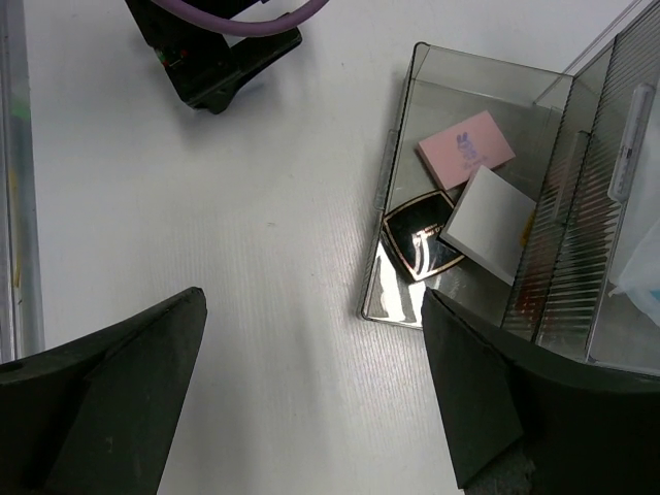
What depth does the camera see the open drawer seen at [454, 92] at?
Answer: 39.3 cm
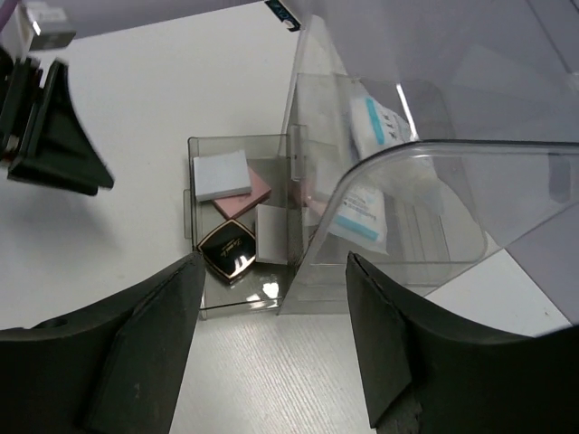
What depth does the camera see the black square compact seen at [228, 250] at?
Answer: 44.0 cm
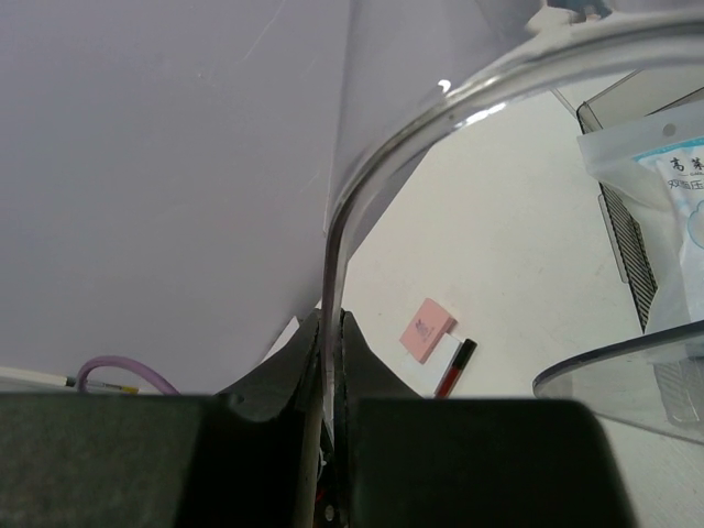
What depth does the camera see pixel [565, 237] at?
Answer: 48.5 cm
